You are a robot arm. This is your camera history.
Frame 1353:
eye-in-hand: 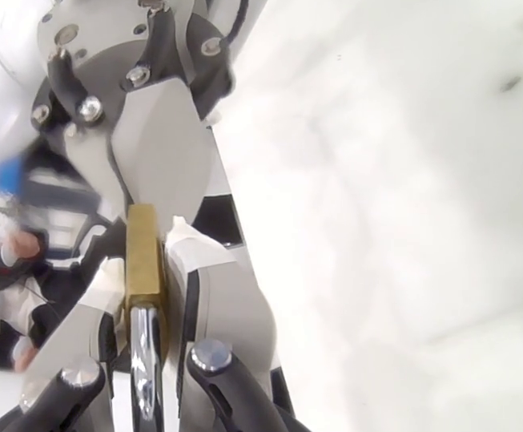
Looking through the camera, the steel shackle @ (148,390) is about 3 inches away.
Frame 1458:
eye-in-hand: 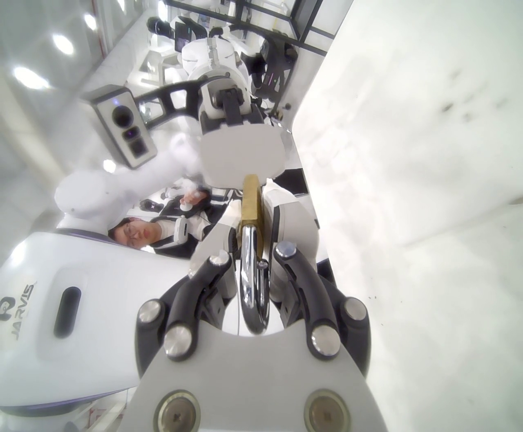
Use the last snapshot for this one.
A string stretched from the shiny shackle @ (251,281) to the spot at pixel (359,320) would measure 2 inches.
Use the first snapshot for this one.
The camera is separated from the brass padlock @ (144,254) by 4 inches.
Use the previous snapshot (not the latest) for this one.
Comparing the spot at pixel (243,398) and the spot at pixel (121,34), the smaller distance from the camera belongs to the spot at pixel (243,398).
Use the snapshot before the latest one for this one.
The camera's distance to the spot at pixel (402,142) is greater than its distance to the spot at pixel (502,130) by 2 inches.
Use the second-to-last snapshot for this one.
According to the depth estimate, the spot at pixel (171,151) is 5 inches from the camera.
